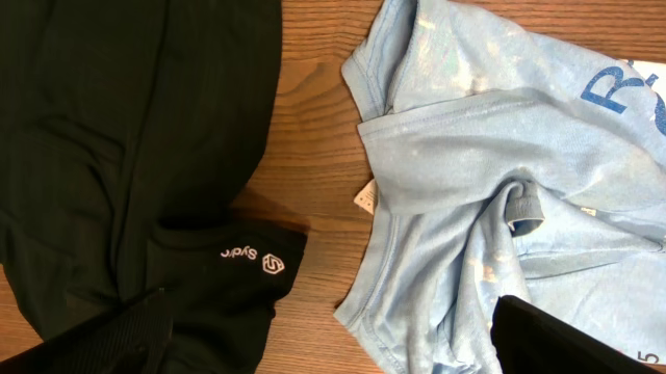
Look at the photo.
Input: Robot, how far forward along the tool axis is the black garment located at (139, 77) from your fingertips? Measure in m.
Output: 0.200 m.
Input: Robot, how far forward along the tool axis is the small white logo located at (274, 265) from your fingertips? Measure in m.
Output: 0.152 m.
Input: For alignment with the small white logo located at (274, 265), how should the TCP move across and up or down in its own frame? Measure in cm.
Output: 4.9 cm to the left; 10.8 cm down.
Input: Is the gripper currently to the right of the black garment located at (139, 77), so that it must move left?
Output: Yes.
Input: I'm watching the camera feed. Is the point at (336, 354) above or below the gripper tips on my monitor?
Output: Below.
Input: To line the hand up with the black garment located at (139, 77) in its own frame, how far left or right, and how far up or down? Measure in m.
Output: 0.150 m to the left; 0.035 m up.
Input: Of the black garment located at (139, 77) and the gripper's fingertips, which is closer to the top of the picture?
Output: The black garment located at (139, 77).
